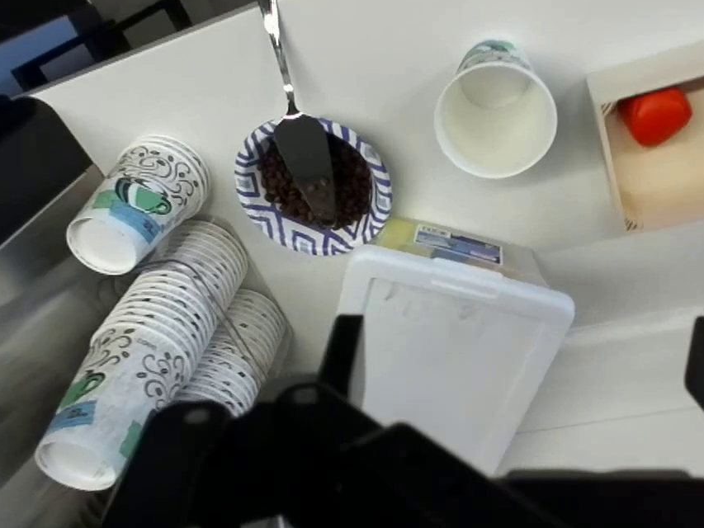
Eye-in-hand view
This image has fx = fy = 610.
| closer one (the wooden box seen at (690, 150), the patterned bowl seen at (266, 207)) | The wooden box. |
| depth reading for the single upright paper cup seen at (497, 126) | 501 millimetres. |
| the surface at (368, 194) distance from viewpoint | 601 millimetres. |
